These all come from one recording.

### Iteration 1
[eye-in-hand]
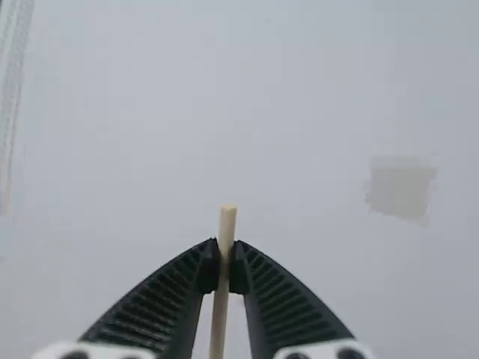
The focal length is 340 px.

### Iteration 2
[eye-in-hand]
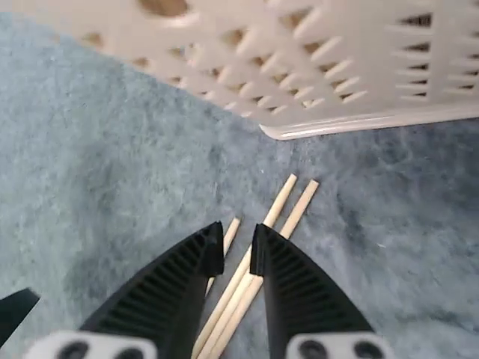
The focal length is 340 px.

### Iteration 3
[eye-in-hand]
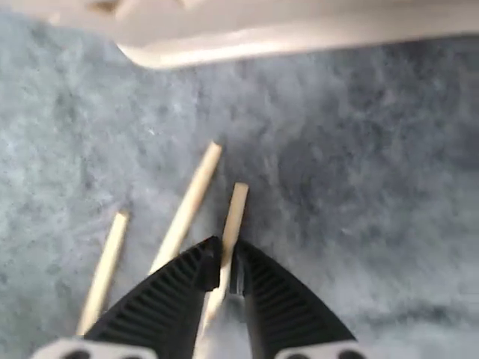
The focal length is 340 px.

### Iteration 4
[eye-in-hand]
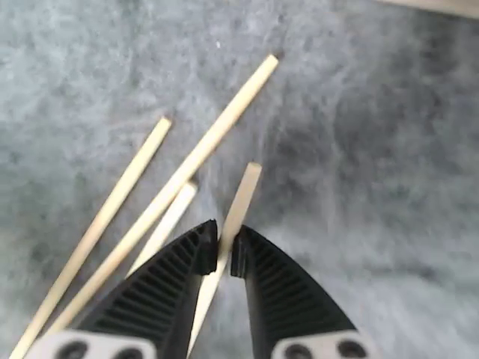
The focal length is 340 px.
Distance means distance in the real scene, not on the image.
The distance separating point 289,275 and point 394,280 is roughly two inches.
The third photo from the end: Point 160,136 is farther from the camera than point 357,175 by three inches.
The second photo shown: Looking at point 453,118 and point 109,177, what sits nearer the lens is point 453,118.
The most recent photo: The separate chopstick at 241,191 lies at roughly five inches from the camera.
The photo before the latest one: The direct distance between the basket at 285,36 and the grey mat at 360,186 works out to two inches.
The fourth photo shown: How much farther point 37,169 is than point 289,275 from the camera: two inches.
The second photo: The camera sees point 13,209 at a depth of thirteen inches.
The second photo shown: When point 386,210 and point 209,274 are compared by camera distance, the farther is point 386,210.
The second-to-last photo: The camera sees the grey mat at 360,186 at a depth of four inches.
